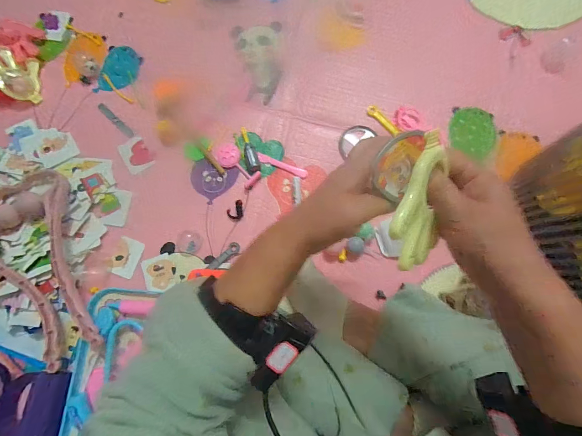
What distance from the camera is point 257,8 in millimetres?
623

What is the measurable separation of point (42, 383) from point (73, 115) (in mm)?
484

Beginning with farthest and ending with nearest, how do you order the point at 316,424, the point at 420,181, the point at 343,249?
the point at 343,249
the point at 316,424
the point at 420,181

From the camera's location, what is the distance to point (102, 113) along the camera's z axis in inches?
23.55

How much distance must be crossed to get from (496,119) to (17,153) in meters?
0.93

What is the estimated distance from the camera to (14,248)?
1.743ft

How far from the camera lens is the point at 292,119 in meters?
0.59

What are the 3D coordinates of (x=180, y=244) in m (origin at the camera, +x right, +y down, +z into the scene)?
(-0.197, 0.047, 0.546)

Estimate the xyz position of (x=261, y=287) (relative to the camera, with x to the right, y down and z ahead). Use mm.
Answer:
(-25, 60, 263)

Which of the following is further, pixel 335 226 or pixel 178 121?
pixel 178 121

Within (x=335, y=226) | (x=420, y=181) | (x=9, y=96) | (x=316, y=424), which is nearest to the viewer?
(x=420, y=181)

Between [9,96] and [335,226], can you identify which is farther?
[9,96]

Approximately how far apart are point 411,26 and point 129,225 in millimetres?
673

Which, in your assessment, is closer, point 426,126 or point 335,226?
point 335,226

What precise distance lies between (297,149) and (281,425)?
440 mm

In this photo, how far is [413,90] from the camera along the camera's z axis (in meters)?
0.59

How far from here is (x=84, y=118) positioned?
598 mm

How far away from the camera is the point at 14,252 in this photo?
0.53m

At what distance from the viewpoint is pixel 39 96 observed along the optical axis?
609mm

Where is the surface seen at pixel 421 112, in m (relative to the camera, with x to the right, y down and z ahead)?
(0.250, -0.203, 0.584)

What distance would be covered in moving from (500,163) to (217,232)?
534 mm

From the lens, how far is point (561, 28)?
57.2 centimetres

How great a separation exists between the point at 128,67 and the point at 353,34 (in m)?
0.46
